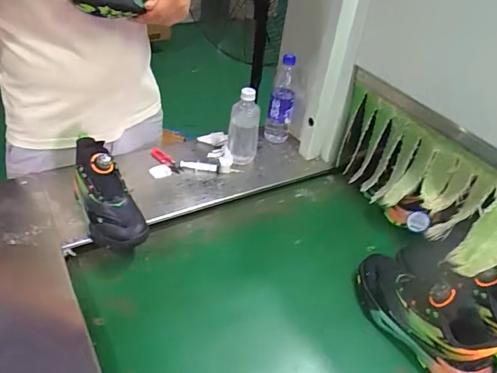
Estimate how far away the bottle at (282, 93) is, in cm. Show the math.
Edge pixels: (290, 53), (274, 143)
Real span across the line of sight ≈ 23.0 cm
Span in pixels = sqrt((290 - 274)^2 + (143 - 53)^2) = 91 px
Focal length ≈ 420 px
Distance from the camera = focal length * real span / span in pixels = 420 * 23.0 / 91 = 106.2 cm
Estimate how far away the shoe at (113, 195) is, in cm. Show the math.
Edge pixels: (78, 138), (132, 248)
Real span across the line of sight ≈ 23.1 cm
Span in pixels = sqrt((132 - 78)^2 + (248 - 138)^2) = 123 px
Distance from the camera = focal length * real span / span in pixels = 420 * 23.1 / 123 = 78.9 cm
